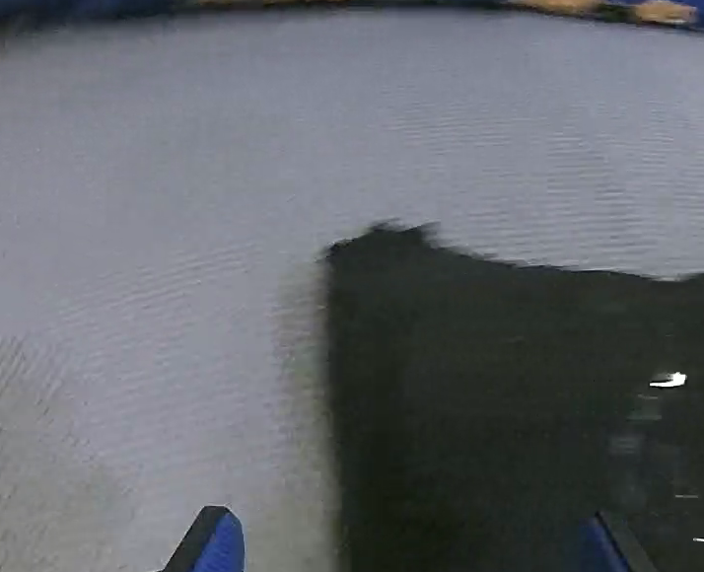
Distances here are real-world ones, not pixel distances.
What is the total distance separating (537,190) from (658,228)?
0.066 m

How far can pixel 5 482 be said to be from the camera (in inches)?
7.53

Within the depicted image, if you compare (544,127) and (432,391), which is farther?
(544,127)

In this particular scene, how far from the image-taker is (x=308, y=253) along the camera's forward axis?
10.33 inches

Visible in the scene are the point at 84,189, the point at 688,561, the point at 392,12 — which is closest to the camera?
the point at 688,561

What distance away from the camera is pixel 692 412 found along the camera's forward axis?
199mm

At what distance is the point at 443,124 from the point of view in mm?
327

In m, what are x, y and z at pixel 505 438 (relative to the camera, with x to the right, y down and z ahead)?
(0.051, 0.051, 0.195)

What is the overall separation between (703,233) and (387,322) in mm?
189

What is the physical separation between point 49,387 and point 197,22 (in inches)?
11.53

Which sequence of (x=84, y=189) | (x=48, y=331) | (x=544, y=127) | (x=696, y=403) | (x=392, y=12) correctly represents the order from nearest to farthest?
(x=696, y=403)
(x=48, y=331)
(x=84, y=189)
(x=544, y=127)
(x=392, y=12)

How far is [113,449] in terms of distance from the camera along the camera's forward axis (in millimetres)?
203

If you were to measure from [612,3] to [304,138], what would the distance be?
0.294 m

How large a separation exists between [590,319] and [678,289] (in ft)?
0.178

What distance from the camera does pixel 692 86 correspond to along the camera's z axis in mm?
389

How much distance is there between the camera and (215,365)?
0.739 feet

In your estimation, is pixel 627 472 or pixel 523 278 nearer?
pixel 627 472

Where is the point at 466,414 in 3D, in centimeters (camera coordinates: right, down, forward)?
(3.9, 4.3, 20.1)

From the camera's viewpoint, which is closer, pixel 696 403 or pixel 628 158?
pixel 696 403

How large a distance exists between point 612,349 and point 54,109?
33.5 cm

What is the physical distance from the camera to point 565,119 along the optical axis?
0.340 meters

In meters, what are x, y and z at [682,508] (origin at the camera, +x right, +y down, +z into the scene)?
(0.115, 0.076, 0.180)

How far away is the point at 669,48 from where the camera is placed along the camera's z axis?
42.6 centimetres
